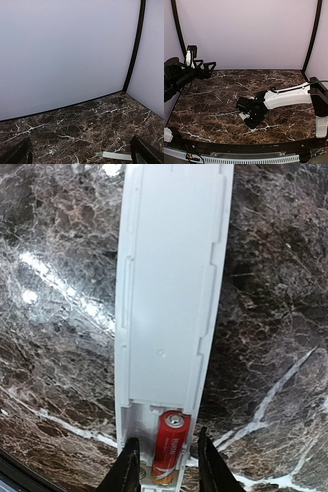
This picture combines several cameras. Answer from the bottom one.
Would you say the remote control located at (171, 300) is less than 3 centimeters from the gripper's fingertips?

No.

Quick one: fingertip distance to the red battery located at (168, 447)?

1.5 centimeters.

